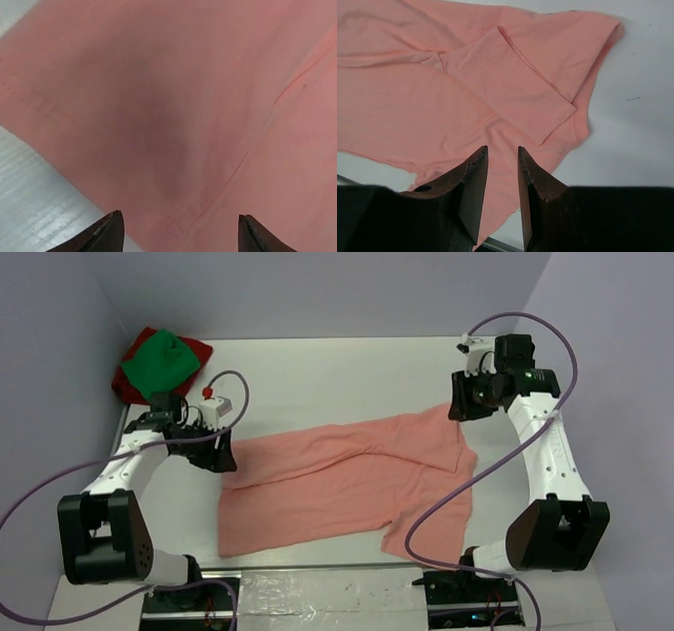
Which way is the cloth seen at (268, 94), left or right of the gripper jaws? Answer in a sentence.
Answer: In the photo, the cloth seen at (268, 94) is found to the right of the gripper.
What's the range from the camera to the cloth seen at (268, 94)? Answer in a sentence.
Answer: The distance between the lens and the cloth seen at (268, 94) is 8.9 inches.
